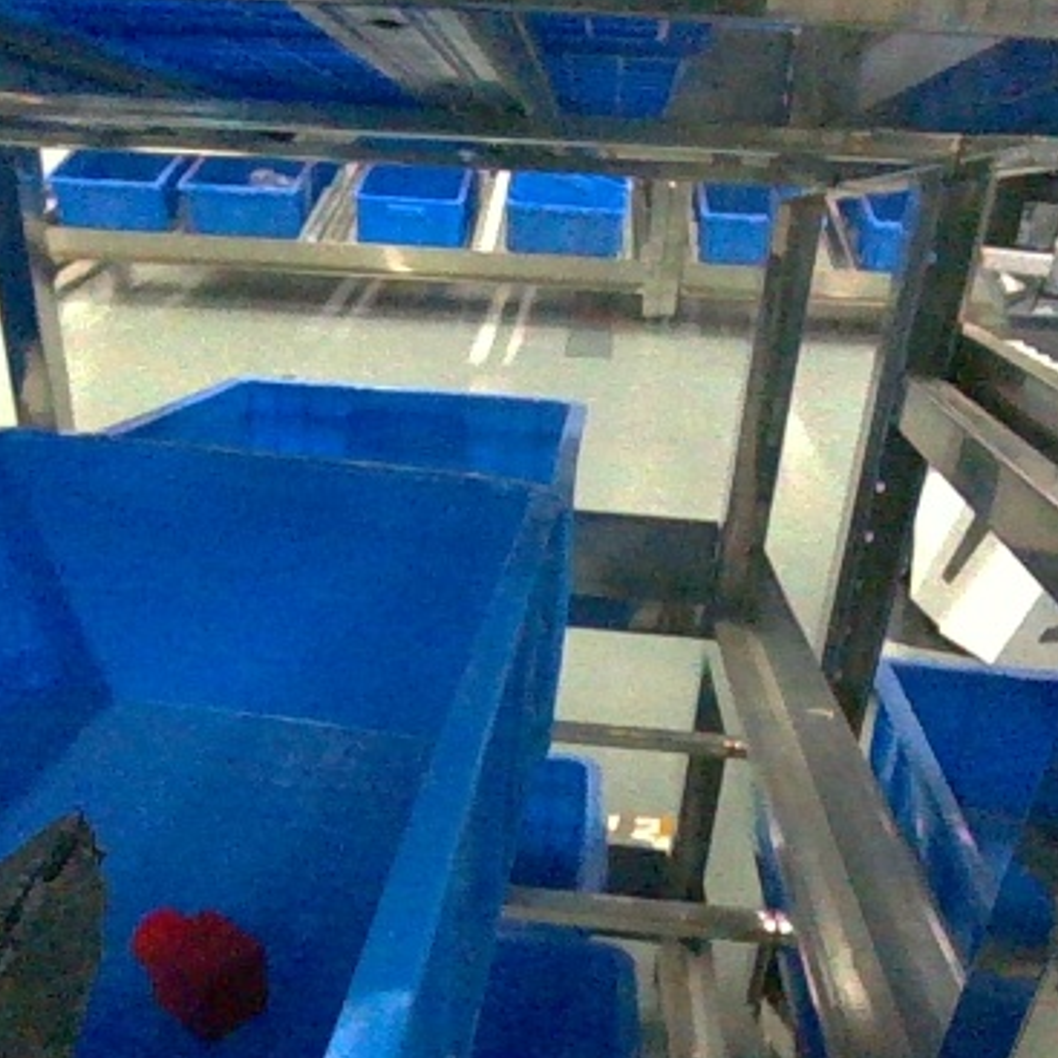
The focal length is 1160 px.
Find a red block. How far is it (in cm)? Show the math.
Position in the image: (203, 970)
Edge pixels: (150, 914), (252, 1016)
Size in the image = sqrt((252 - 150)^2 + (1016 - 914)^2) = 144 px
Real size ≈ 5.9 cm
Distance from the camera = focal length * real size / size in the image = 1160 * 5.9 / 144 = 47.5 cm
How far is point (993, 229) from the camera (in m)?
0.888
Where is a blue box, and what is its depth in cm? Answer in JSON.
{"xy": [488, 753], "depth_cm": 37.9}
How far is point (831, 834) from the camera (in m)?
0.650
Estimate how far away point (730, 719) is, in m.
0.902
